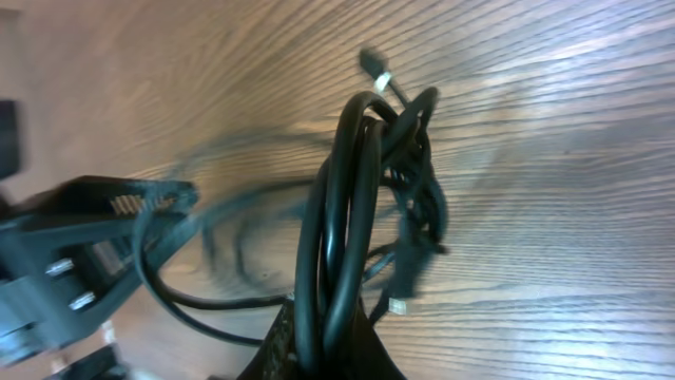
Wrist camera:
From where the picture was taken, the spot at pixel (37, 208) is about 189mm away.
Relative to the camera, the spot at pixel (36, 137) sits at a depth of 766mm.
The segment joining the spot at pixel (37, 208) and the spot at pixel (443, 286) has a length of 293mm.
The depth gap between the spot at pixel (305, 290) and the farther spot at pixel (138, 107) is 448mm.
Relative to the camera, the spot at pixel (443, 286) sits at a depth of 299mm.
